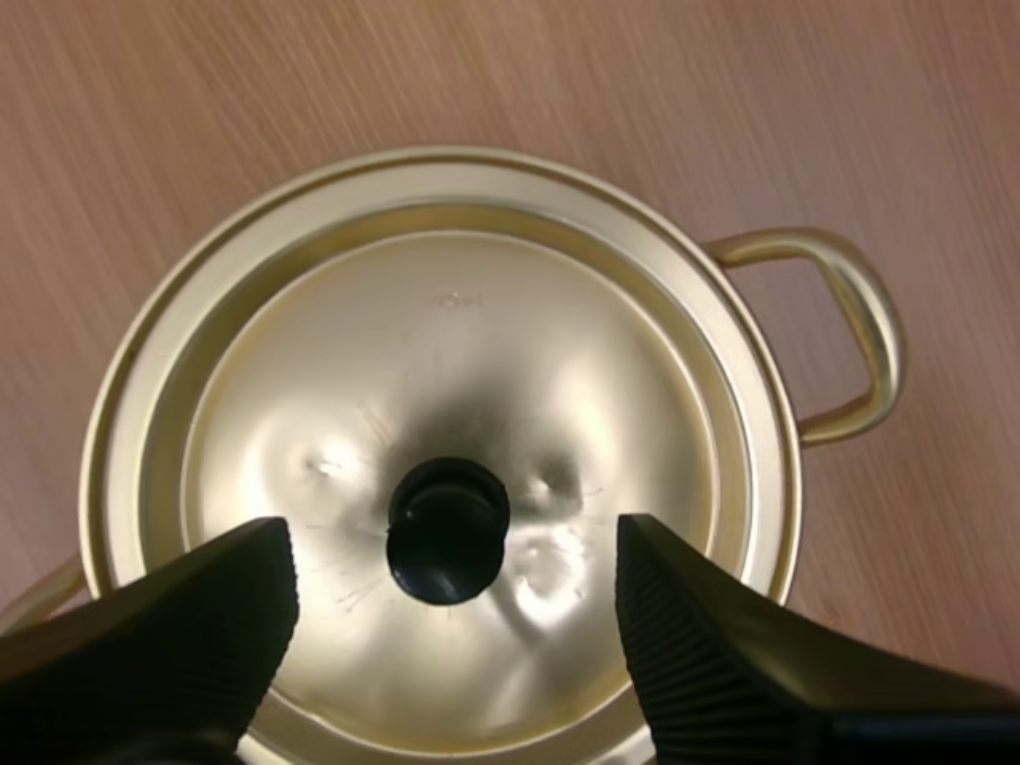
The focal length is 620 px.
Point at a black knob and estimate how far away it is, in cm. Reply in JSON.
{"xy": [448, 531], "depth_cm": 12.1}
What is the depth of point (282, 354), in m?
0.150
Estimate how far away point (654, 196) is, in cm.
22.1
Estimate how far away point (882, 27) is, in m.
0.223
